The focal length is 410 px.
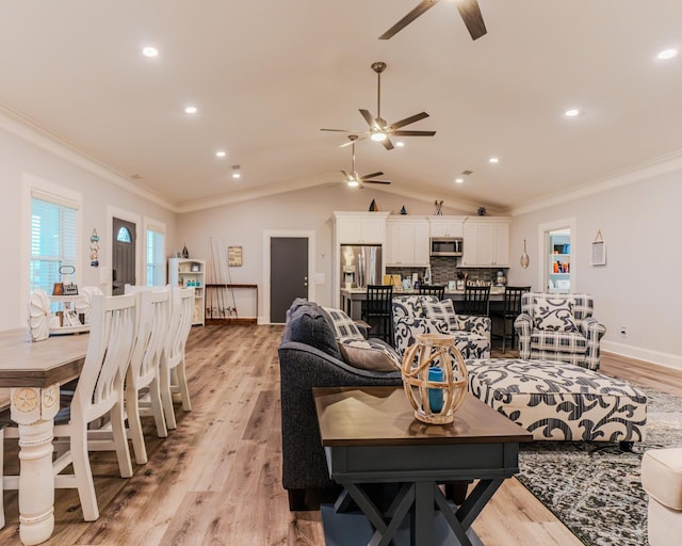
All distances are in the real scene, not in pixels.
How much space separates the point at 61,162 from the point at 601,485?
5768 mm

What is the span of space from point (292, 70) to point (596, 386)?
3.78 meters

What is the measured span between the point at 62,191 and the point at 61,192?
25mm

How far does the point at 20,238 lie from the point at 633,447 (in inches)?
210

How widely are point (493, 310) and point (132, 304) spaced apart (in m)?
5.45

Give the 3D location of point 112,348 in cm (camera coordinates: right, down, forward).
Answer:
(-109, 36, 196)

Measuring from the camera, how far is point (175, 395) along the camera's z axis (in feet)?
12.2

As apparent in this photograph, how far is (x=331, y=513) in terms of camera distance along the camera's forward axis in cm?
186

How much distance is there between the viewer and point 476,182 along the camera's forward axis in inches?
300

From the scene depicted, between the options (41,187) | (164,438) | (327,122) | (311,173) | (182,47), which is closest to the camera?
(164,438)

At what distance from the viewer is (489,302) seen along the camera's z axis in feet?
20.3

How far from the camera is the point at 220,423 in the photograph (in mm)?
3029

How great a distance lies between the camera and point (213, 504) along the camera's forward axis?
1947 millimetres

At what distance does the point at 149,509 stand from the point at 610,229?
6.34m

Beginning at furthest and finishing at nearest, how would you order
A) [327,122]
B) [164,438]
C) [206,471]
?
[327,122] → [164,438] → [206,471]

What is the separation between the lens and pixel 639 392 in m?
2.51

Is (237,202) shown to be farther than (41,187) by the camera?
Yes

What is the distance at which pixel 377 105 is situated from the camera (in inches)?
198

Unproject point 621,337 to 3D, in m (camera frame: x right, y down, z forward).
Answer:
(3.83, 0.88, 5.63)

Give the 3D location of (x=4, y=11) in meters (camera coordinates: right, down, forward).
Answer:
(-2.20, -1.71, 2.70)

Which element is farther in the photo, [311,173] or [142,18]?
[311,173]

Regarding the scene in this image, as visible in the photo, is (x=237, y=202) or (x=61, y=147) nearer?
(x=61, y=147)

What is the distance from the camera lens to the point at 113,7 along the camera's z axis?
280 centimetres
